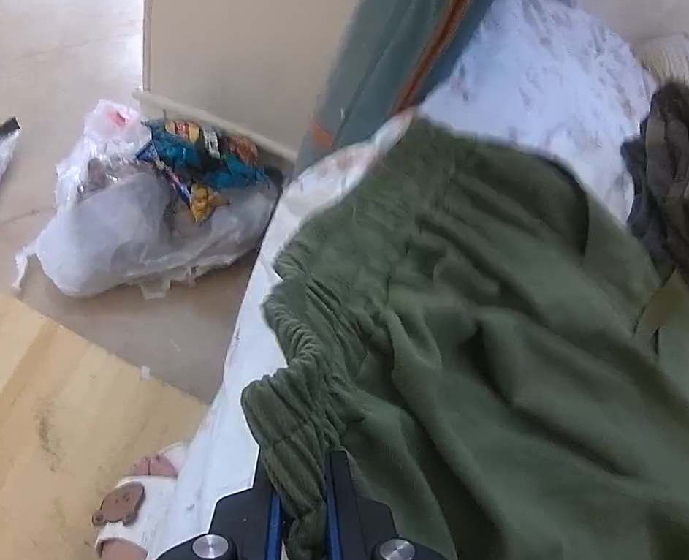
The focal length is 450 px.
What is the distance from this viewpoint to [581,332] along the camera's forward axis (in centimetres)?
24.4

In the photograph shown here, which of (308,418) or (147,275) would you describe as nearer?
(308,418)

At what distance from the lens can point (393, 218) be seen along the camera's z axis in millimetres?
231

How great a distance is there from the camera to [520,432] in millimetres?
211

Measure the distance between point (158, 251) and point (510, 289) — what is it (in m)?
0.499

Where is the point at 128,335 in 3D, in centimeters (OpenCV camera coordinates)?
(-30.5, 7.1, 58.0)

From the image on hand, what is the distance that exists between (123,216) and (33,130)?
1.278 feet

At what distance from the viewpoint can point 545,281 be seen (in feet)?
0.812

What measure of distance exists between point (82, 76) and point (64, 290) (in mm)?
555

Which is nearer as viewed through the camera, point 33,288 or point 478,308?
point 478,308

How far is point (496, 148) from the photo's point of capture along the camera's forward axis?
0.938ft

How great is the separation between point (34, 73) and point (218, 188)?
635 millimetres

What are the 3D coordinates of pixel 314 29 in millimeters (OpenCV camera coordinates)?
(-28, -309, 489)

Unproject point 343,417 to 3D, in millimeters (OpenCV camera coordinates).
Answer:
(0, 43, 138)

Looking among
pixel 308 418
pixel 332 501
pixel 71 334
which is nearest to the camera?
pixel 332 501

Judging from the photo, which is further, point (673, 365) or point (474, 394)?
point (673, 365)

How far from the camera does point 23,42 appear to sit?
0.804 metres

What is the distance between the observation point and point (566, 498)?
0.664 ft

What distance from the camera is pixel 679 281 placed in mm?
345

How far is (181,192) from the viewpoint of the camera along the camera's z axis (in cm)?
60.5

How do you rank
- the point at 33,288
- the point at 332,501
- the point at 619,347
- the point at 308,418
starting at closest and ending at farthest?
the point at 332,501, the point at 308,418, the point at 619,347, the point at 33,288

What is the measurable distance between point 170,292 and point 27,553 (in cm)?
41.7

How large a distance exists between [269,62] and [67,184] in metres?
0.364
